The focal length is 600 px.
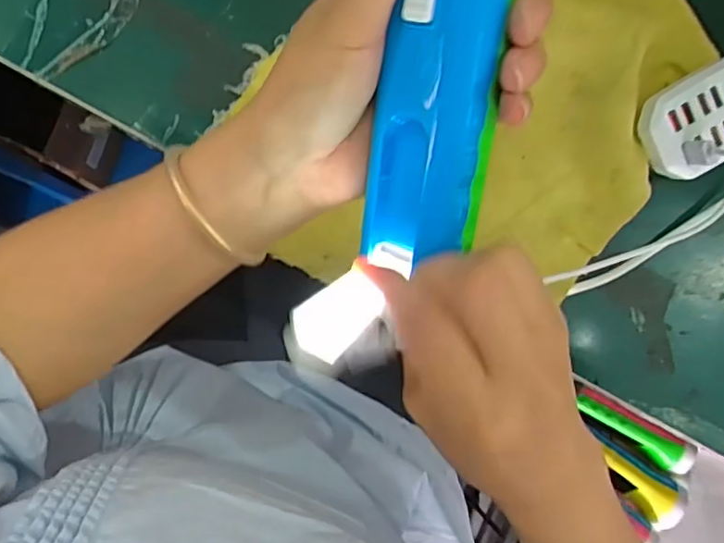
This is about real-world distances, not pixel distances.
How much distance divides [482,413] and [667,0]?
0.298 metres

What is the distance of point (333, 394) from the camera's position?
1.466 ft

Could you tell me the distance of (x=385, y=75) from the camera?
21.1cm

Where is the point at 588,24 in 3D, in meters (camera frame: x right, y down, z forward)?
(0.129, -0.141, 0.342)

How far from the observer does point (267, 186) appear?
236mm

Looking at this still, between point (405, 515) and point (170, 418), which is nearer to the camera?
point (170, 418)

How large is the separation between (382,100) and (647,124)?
197mm

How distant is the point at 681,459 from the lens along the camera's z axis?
65.3 centimetres

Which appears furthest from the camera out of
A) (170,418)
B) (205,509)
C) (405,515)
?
(405,515)

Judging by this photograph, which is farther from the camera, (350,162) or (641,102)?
(641,102)

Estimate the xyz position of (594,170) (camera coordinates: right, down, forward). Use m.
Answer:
(0.135, -0.058, 0.346)

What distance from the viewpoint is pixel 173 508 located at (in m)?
0.241

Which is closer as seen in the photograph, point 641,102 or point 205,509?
point 205,509

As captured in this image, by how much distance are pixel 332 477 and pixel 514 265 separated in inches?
9.36

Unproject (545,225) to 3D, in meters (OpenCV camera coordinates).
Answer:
(0.108, -0.027, 0.353)

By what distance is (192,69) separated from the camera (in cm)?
32.7

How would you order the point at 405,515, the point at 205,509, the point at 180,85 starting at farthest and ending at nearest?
1. the point at 405,515
2. the point at 180,85
3. the point at 205,509

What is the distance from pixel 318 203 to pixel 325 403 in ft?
0.797

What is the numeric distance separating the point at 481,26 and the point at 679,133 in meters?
0.198

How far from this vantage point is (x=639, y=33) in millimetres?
341

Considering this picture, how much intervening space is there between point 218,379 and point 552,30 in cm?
29.8

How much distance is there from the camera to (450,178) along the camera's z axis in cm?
21.3

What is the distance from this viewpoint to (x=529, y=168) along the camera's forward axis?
35.2 cm
